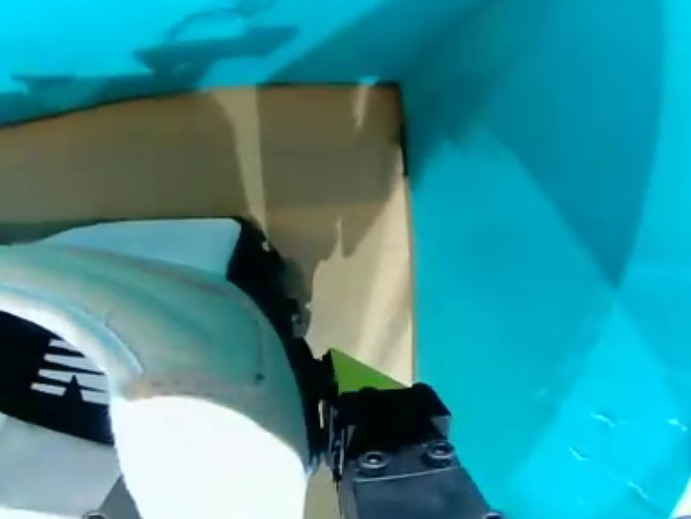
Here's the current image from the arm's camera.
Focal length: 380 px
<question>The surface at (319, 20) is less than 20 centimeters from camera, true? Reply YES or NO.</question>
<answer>YES</answer>
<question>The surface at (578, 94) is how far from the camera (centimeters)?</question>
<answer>6.4 centimeters</answer>
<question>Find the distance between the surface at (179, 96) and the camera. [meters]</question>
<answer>0.128 meters</answer>
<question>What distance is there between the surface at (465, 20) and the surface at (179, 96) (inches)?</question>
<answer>4.3 inches</answer>
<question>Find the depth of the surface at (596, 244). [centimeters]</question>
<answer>6.8 centimeters</answer>
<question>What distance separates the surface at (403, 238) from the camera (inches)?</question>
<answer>6.3 inches</answer>
